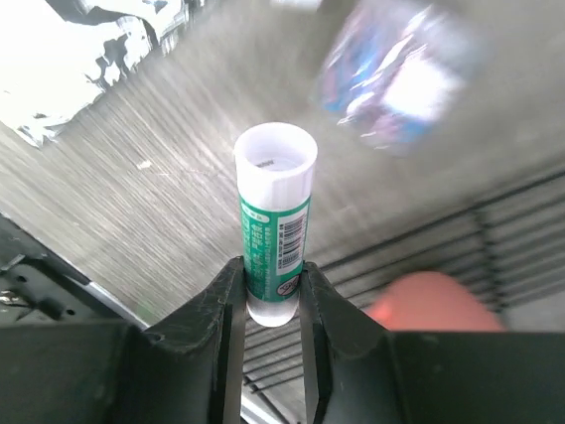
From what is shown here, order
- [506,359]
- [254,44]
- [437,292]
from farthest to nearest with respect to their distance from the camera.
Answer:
[437,292], [254,44], [506,359]

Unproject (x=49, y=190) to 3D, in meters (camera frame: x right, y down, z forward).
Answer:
(-0.142, -0.013, 0.234)

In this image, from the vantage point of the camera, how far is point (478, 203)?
251mm

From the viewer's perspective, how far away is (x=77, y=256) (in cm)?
26.3

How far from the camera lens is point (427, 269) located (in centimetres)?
27.6

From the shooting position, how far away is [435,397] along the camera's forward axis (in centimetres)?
3.0

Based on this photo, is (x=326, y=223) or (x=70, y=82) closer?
(x=70, y=82)

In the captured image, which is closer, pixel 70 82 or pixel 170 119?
pixel 70 82

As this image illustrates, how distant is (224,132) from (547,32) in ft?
0.573

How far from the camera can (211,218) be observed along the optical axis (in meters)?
0.251

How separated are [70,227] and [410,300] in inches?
8.74

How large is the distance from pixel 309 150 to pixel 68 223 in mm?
213

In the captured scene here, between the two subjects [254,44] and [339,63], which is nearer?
[339,63]

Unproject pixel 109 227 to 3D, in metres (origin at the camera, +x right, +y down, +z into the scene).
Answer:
(-0.112, 0.010, 0.251)

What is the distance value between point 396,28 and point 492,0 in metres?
0.076

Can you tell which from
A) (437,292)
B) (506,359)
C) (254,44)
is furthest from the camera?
(437,292)

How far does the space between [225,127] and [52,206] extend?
0.401 ft

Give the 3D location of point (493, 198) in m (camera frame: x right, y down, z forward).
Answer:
(0.136, -0.009, 0.249)

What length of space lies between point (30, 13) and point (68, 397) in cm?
20.0

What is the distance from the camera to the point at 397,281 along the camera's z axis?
10.25 inches

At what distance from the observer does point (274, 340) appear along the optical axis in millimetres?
306

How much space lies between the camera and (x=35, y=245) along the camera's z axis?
0.841 feet

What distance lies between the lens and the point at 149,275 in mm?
275
